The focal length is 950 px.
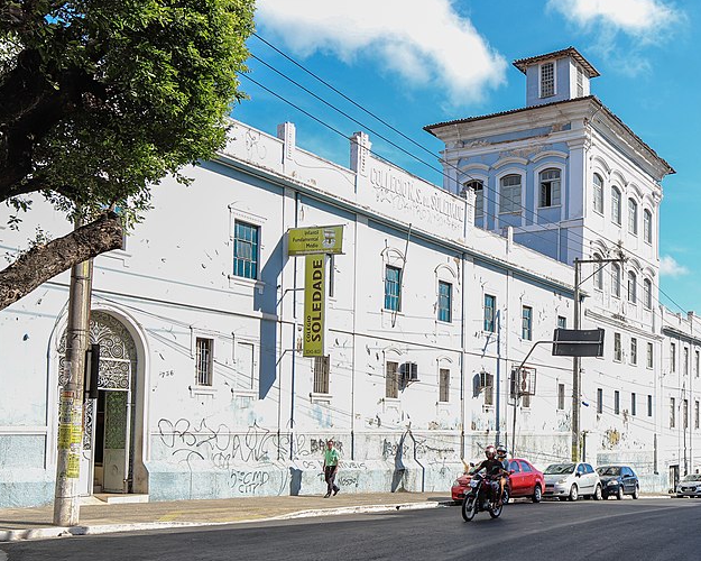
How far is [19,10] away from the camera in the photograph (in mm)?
11432

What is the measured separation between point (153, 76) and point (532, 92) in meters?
41.0

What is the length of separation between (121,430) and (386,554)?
1090 centimetres

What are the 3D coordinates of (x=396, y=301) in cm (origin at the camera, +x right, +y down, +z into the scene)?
(153, 69, 3163)

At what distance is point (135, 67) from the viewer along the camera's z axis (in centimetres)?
1177

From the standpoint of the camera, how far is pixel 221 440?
23.5 m

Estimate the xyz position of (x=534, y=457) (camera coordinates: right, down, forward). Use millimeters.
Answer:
(8018, 7702, 41266)

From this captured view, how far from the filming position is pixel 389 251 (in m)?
31.3

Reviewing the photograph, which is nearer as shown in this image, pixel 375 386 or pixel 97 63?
pixel 97 63

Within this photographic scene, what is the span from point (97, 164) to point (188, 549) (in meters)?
5.43

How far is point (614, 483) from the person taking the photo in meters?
37.7

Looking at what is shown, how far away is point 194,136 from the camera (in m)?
13.2

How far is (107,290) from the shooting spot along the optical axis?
20687 millimetres

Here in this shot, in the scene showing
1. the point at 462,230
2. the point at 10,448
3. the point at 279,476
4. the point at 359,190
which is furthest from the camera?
the point at 462,230

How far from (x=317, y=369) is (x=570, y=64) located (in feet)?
93.2

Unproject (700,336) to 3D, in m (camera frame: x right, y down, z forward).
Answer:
(24.65, 3.91, 66.90)

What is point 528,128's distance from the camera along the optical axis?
48758mm

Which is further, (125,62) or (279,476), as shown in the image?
(279,476)

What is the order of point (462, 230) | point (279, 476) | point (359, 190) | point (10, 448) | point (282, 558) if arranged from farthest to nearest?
point (462, 230) > point (359, 190) > point (279, 476) > point (10, 448) > point (282, 558)

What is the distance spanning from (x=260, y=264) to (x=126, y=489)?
7.11 metres

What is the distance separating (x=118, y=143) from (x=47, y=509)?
8.13m

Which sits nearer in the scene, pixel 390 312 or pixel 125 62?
pixel 125 62

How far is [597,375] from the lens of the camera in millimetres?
48062
